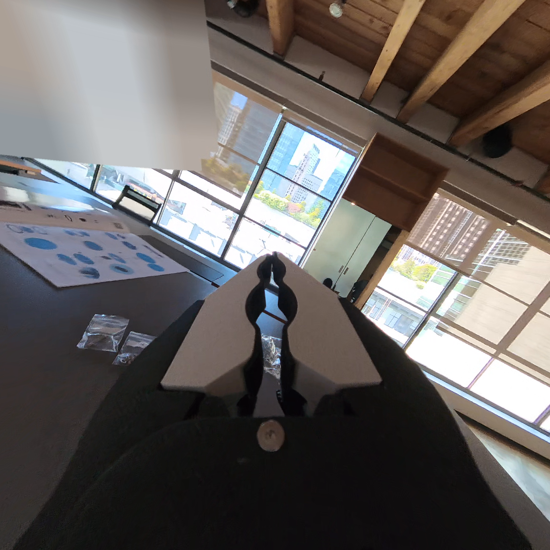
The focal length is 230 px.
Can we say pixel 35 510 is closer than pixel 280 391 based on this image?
Yes

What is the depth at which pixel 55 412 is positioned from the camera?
0.612 ft

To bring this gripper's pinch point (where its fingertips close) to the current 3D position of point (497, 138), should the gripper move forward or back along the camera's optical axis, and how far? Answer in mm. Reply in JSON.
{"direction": "forward", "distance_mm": 2354}

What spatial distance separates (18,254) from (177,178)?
3857mm

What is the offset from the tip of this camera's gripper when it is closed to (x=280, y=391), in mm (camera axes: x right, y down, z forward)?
(10, 180, 178)

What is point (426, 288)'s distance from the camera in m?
3.543

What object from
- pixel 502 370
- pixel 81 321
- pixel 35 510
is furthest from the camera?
pixel 502 370

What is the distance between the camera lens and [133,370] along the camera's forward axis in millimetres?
68

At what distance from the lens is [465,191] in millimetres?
2964

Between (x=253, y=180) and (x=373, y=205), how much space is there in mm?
1802

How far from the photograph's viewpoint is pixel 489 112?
2276 millimetres

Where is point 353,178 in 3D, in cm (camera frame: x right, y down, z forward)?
(103.9, -127.0, 304.8)

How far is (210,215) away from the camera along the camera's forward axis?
3.747 meters

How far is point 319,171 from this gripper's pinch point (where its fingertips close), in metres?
3.657

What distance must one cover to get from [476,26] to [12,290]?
2747 millimetres

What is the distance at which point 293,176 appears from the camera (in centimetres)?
347.7

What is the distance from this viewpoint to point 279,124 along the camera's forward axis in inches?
130.32

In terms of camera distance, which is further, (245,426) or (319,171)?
(319,171)

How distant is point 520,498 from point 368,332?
1.888 feet

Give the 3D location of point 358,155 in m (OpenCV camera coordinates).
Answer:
(1.155, -1.661, 3.204)

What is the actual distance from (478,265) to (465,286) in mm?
355

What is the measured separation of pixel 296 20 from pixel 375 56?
0.993 meters

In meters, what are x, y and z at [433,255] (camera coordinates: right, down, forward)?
(2.318, -0.287, 3.373)

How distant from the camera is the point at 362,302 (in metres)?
3.164

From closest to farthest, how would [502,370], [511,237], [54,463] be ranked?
[54,463]
[511,237]
[502,370]

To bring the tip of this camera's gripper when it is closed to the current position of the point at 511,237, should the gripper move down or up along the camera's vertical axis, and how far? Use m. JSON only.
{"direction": "up", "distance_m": 0.494}

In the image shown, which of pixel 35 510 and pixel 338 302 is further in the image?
pixel 35 510
